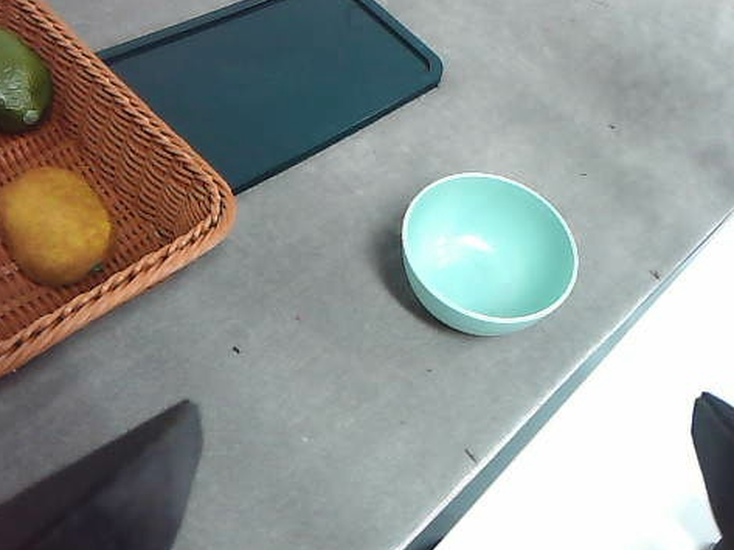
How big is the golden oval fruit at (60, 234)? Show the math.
Real size ≈ 6.8 cm
Edge pixels: (25, 172), (85, 278)
Apparent size = √((85 − 25)² + (278 − 172)²) = 122 px
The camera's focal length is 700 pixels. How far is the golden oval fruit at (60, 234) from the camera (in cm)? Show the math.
Depth = focal length × real size / apparent size = 700 × 6.8 / 122 = 39.0 cm
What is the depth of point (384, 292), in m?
0.48
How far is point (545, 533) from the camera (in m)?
0.41
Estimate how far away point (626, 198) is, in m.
0.59
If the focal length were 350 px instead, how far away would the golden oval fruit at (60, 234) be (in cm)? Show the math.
Depth = focal length × real size / apparent size = 350 × 6.8 / 122 = 19.5 cm
